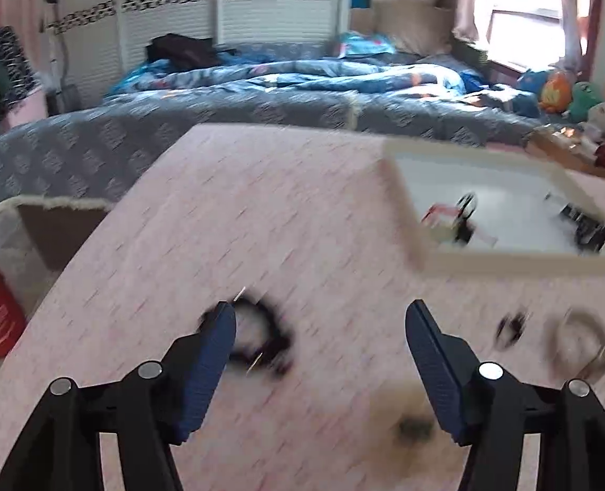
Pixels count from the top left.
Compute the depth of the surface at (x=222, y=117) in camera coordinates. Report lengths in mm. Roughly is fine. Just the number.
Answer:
769
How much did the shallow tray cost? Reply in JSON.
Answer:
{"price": null, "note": "can't tell from the photo"}
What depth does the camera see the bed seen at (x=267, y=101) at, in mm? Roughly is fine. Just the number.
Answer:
783
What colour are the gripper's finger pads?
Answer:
The finger pads are dark blue.
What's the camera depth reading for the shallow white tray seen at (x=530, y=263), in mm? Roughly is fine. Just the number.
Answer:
262
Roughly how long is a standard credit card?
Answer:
About 8.6 cm
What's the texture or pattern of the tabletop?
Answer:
Pale pink with small white flecks
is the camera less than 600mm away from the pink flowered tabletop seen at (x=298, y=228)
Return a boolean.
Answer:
True
